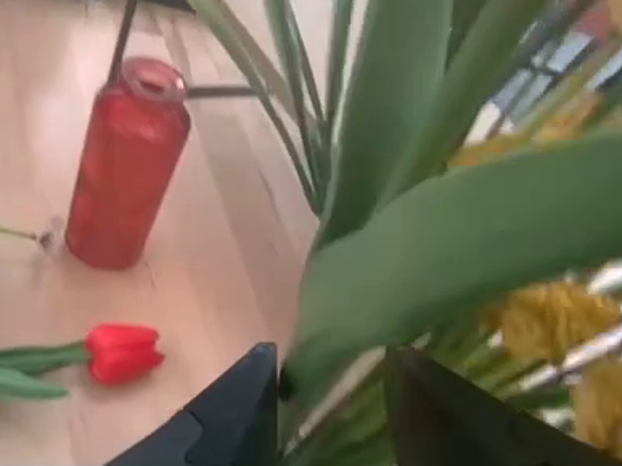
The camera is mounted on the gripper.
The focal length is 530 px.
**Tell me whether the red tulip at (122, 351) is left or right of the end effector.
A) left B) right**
A

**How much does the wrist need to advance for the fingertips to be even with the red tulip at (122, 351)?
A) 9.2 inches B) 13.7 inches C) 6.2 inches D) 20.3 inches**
C

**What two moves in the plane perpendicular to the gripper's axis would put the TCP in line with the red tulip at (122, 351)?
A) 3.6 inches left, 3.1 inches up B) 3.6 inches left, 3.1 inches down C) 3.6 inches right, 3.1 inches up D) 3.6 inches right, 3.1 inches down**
B

